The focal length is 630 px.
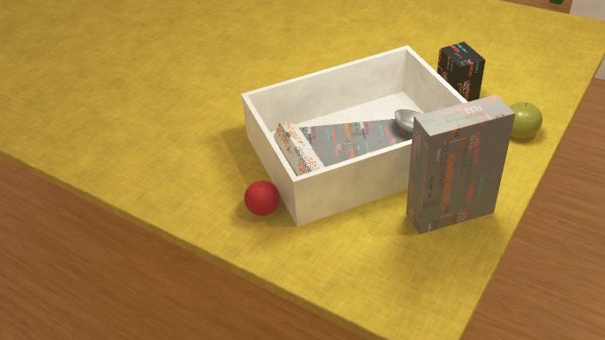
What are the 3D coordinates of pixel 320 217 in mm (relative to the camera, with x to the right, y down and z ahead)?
(35, 92, 1227)

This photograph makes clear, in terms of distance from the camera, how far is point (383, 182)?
1.235 m

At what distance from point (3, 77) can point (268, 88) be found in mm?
805

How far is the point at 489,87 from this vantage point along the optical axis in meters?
1.507

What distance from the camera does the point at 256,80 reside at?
5.206 feet

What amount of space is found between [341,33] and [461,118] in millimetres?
745

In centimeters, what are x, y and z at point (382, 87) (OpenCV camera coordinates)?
(18.5, -19.1, 147.8)

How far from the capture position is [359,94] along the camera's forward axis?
4.802ft

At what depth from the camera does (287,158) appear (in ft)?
4.346

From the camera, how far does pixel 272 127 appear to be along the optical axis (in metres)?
1.422

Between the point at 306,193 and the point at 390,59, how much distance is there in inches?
17.22

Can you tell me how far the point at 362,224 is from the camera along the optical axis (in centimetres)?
121.4

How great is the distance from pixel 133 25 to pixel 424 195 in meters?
1.113

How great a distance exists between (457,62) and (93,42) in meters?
1.019

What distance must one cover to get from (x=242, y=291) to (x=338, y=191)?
2.999 ft

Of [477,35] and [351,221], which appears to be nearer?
[351,221]

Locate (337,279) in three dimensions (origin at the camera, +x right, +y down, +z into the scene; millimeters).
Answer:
(62, 194, 1121)

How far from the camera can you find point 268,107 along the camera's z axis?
1383 mm

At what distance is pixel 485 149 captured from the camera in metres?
1.089
